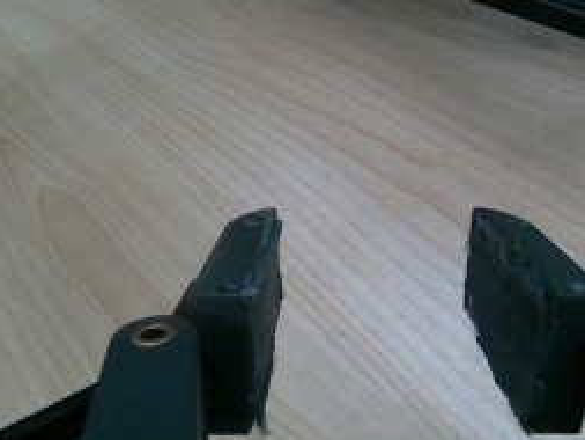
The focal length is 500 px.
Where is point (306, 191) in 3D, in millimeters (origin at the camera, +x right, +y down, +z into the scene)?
(7, -13, 224)

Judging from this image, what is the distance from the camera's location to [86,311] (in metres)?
0.219

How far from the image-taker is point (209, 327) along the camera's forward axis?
0.248ft

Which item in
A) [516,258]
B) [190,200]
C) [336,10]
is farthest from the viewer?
[336,10]

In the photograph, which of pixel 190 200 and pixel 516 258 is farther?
pixel 190 200

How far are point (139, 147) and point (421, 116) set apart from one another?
145 millimetres

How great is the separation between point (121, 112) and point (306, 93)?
10.7 centimetres

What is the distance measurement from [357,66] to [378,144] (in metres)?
0.057

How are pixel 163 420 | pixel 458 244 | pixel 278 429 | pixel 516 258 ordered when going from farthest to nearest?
pixel 458 244 → pixel 278 429 → pixel 516 258 → pixel 163 420

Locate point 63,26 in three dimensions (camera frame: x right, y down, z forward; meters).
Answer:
(-0.156, -0.132, 0.356)

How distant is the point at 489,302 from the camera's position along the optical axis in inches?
3.54

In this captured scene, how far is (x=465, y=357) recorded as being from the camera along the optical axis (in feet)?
0.548

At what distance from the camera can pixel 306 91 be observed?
10.25 inches

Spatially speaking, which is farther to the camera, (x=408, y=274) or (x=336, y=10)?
(x=336, y=10)

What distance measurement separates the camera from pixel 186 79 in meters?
0.290

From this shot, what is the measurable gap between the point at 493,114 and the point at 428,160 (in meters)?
0.039

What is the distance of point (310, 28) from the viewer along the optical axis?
289mm

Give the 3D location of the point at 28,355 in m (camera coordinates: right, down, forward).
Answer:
(-0.108, 0.056, 0.215)

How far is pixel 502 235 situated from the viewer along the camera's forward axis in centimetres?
8.6

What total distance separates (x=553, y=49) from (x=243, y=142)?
0.158 m

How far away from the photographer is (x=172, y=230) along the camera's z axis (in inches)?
9.14

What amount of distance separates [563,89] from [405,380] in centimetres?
15.1
